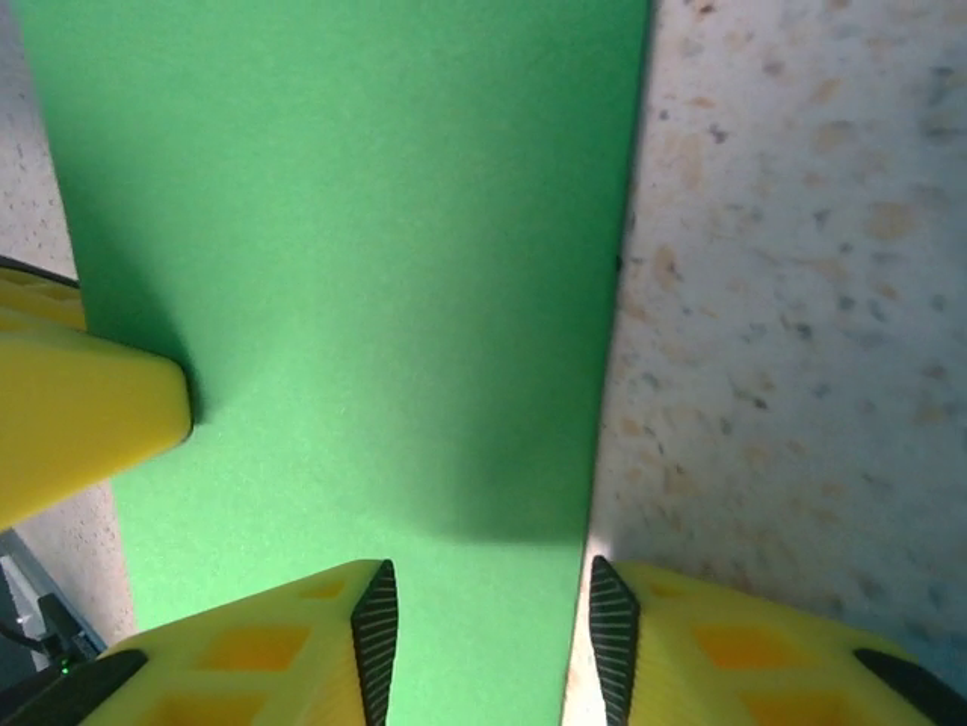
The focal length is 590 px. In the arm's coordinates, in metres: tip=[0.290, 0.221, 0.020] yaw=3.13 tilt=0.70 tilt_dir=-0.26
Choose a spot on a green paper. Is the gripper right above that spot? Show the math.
Green paper: pixel (343, 204)
Spot straight below the gripper: (532, 558)
Gap right in the picture ≈ -0.030 m
Gap up in the picture ≈ 0.058 m
Picture right, in the arm's axes = (cos(yaw), sin(yaw)) = (cos(3.13), sin(3.13)) = (-1.000, 0.012)
Picture up, in the arm's axes = (-sin(yaw), cos(yaw)) = (-0.012, -1.000)
Move = gap right × picture right + gap up × picture up = -0.030 × (-1.000, 0.012) + 0.058 × (-0.012, -1.000) = (0.029, -0.058) m
Goal = tip + move = (0.290, 0.221) + (0.029, -0.058) = (0.319, 0.163) m
Length of the move = √(0.029² + (-0.058)²) = 0.065 m
Lined up (within 0.02 m)? 0.065 ≥ 0.02, so no
